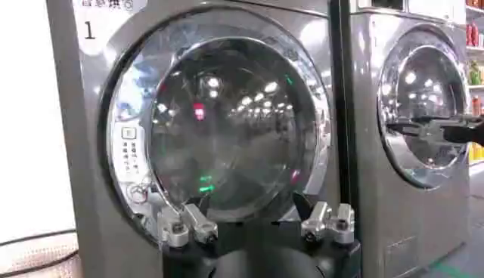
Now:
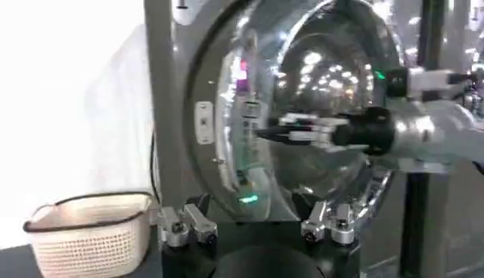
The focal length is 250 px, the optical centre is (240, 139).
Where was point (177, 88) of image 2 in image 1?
[90, 117]
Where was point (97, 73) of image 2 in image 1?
[34, 107]
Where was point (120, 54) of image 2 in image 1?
hidden
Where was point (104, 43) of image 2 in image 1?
[42, 76]
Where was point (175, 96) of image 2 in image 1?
[88, 124]
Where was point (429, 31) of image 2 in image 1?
[339, 55]
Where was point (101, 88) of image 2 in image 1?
[39, 122]
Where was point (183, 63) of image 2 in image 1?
[94, 92]
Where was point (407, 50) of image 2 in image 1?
[320, 72]
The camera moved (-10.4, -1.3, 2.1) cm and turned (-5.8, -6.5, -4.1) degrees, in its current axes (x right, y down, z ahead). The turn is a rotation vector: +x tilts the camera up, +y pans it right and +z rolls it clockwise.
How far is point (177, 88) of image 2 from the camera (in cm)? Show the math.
Same point in image 1: (90, 117)
Lens distortion: small
Without the rotation = (90, 117) rotated by (5.8, 6.5, 4.1) degrees = (127, 84)
Parallax in x = 127 − 177 = -50 px
Pixels from centre = 127 − 240 = -113 px
Depth = (focal length × move right − pixels from centre × move ahead) ÷ parallax = (250 × (-10.4) − (-113) × 2.1) ÷ (-50) = (-2600 − (-237.3)) ÷ (-50) = -2362.7 ÷ (-50) = 47.3 cm
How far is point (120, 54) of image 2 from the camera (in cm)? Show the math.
Same point in image 1: hidden, so can't triangulate
Depth ≈ 116.2 cm
